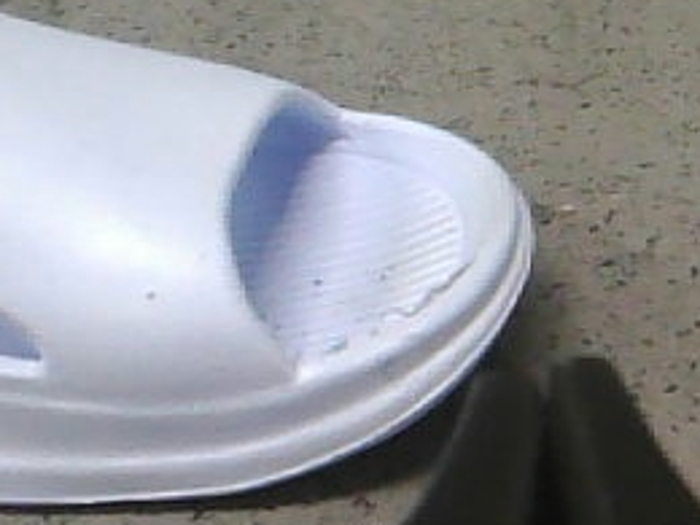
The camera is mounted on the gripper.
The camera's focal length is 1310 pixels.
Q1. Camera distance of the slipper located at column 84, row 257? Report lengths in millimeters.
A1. Its depth is about 208 mm.

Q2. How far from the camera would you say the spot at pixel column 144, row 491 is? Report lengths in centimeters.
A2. Somewhere near 21.6 cm.

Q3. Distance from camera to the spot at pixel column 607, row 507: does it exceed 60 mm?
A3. Yep.

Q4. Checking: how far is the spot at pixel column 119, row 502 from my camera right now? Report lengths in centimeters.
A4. 22.3 cm.

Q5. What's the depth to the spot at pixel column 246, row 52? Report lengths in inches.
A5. I'd estimate 14.2 in.

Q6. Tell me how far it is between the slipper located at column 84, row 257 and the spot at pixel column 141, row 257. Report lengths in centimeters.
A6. They're about 0.8 cm apart.

